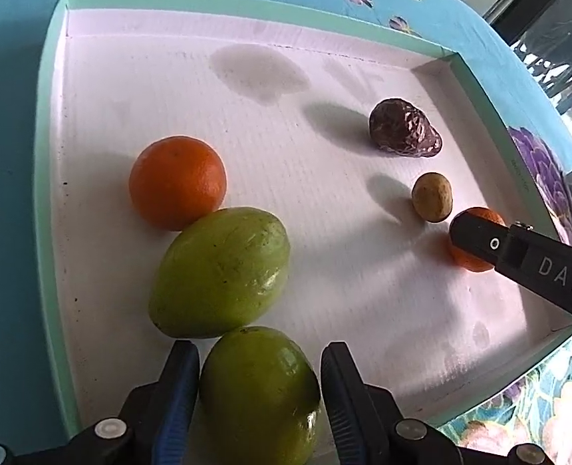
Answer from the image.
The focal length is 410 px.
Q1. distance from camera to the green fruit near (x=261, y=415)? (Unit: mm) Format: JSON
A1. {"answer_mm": 101}

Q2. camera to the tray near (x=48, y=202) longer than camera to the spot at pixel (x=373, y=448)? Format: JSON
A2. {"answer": true}

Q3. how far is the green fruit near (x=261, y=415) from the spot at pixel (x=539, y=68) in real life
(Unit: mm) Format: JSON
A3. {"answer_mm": 1592}

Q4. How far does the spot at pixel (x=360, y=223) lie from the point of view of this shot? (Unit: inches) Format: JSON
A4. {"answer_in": 8.0}

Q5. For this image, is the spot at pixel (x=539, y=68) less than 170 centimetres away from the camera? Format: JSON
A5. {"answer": true}

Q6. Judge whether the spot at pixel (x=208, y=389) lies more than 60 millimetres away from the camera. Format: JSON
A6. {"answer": true}

